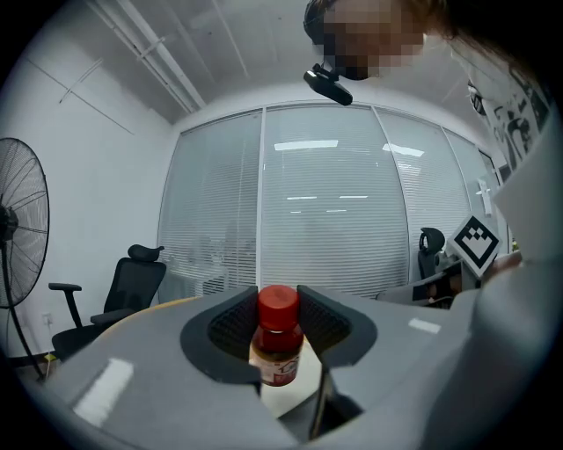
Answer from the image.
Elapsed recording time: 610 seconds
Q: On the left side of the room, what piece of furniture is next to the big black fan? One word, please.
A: Chair
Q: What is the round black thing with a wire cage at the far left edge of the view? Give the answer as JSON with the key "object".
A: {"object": "fan"}
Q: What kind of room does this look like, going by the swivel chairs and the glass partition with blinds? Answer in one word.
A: Office
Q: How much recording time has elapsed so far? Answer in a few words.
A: 610 seconds
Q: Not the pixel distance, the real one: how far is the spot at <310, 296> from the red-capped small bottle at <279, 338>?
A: From the spot at <310, 296> to the red-capped small bottle at <279, 338> it is 5.4 cm.
